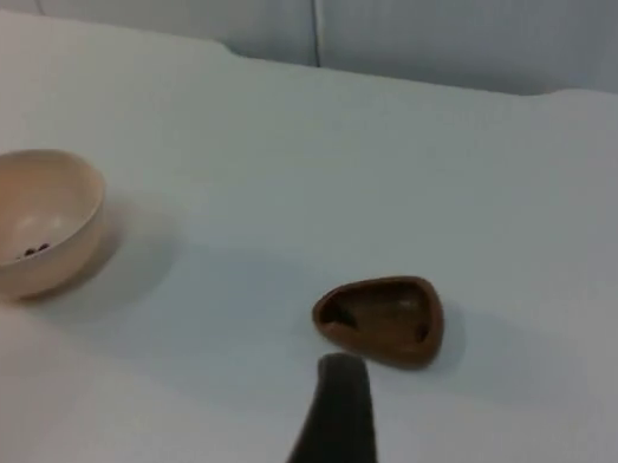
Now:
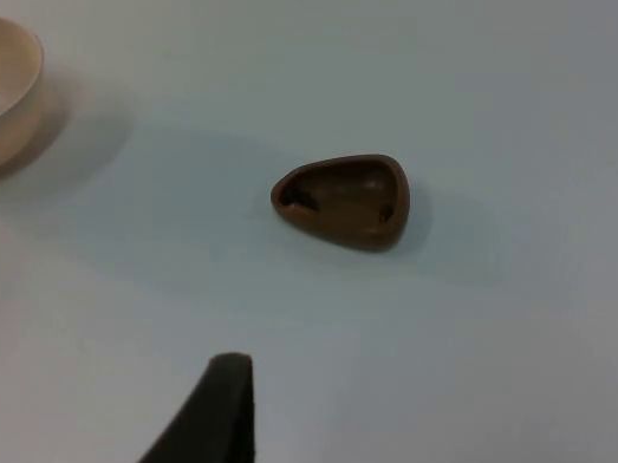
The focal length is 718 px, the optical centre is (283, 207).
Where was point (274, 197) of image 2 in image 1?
[315, 316]
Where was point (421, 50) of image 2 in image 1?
[448, 177]
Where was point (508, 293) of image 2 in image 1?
[542, 412]
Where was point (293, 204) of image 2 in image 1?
[333, 323]
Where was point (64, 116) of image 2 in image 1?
[120, 237]
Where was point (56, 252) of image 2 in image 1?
[111, 366]
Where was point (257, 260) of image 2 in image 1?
[299, 376]
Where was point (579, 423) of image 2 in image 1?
out of view
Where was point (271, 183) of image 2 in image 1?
[311, 302]
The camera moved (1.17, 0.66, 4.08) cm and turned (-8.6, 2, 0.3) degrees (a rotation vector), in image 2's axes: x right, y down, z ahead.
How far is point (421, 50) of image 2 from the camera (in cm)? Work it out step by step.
In image 1: (448, 177)
Lens distortion: small
Without the rotation = (448, 177) rotated by (8.6, -2, -0.3) degrees = (424, 67)
Disparity in y = 67 - 50 = 17 px
Pixels from centre = 67 - 207 = -140 px
Depth = (focal length * move down - pixels from centre * move ahead) / disparity = (718 * 0.66 - (-140) * 4.08) / 17 = (473.88 - (-571.2)) / 17 = 1045.08 / 17 = 61.5 cm
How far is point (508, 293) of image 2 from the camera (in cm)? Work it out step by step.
In image 1: (542, 412)
Lens distortion: small
Without the rotation = (542, 412) rotated by (8.6, -2, -0.3) degrees = (507, 297)
Disparity in y = 297 - 293 = 4 px, too small to triangulate
Depth ~ 45.1 cm
